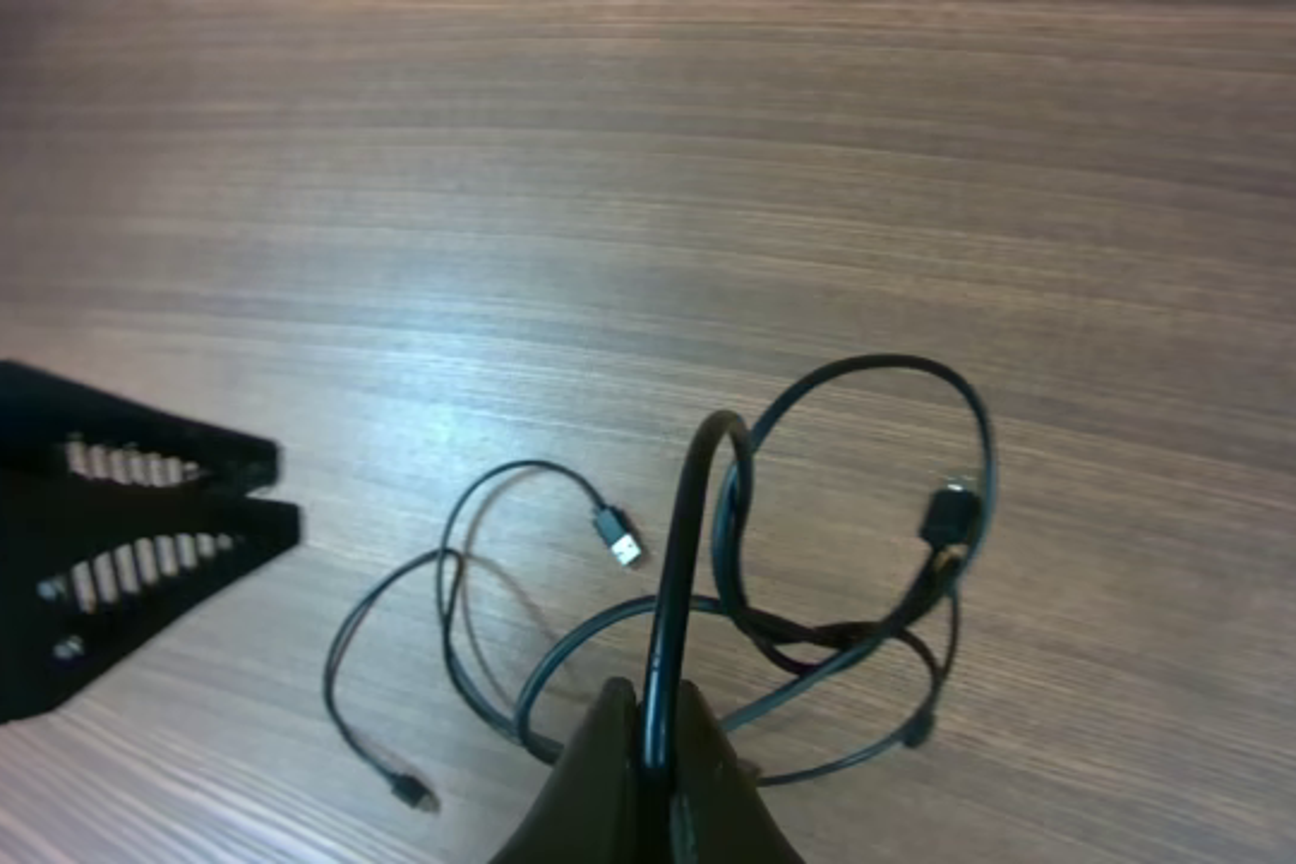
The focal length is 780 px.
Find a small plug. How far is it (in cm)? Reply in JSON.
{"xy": [615, 529], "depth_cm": 39.9}
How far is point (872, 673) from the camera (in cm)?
35.4
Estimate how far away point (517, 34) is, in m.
0.503
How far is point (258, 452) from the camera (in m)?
0.247
